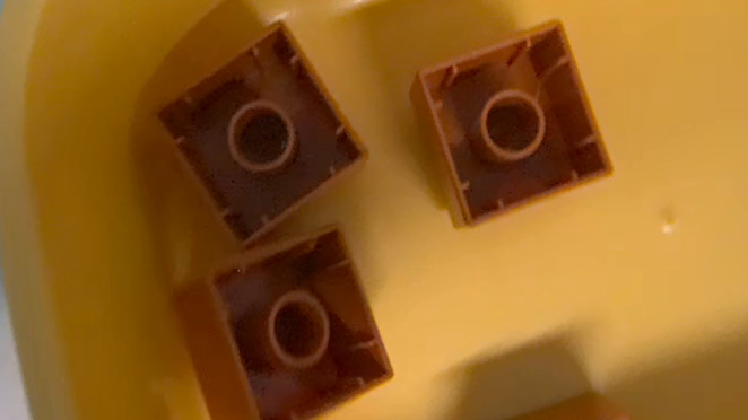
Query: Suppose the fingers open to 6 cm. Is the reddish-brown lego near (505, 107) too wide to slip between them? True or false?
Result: False
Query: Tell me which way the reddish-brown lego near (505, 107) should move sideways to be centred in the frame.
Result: left
